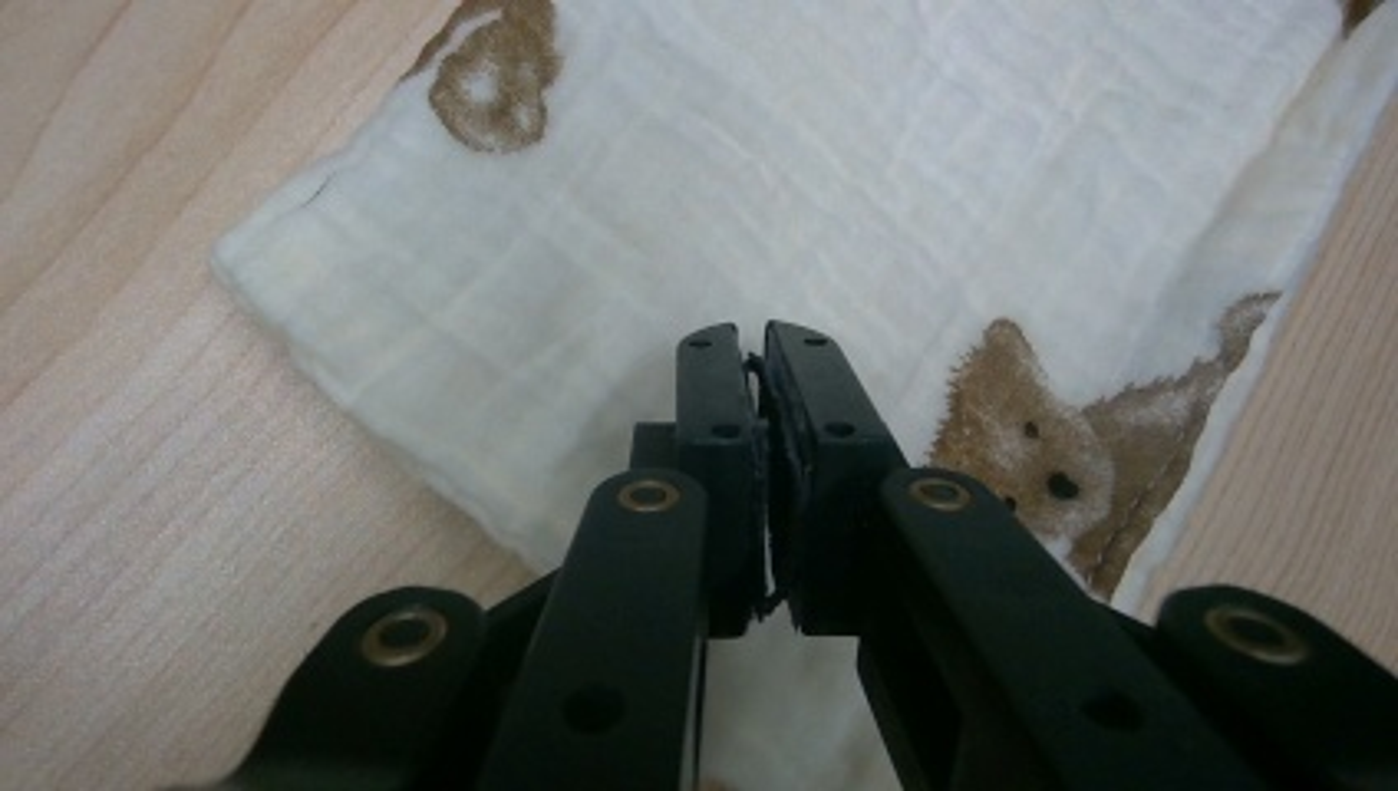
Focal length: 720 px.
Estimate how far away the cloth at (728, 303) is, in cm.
12.8
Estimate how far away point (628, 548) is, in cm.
6.8
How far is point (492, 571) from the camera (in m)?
0.11
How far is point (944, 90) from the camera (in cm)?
13.6
